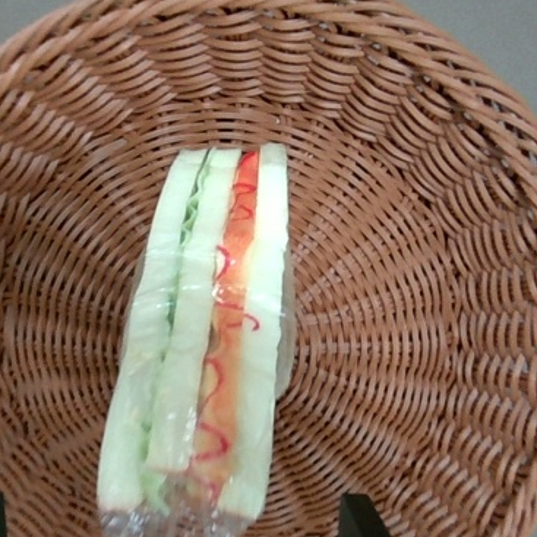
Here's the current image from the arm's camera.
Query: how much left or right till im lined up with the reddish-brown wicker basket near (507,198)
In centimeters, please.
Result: Should be 12.3 cm right.
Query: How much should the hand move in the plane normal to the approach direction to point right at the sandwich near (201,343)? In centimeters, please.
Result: The gripper should go 0.7 cm right and 4.2 cm up.
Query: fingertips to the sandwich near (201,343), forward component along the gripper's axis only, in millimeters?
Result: The sandwich near (201,343): 22 mm.
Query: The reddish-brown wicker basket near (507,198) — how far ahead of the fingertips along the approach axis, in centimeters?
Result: Around 6.9 cm forward.
